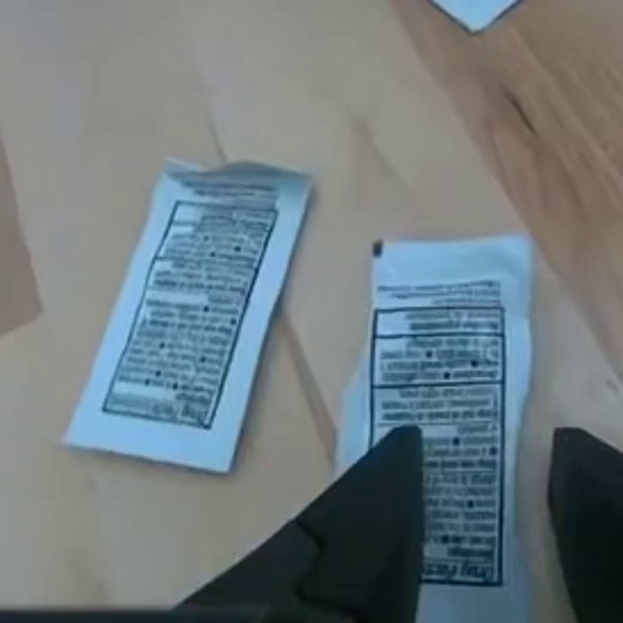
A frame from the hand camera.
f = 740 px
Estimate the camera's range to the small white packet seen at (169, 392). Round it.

approx. 10 cm

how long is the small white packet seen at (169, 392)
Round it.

approx. 4 cm

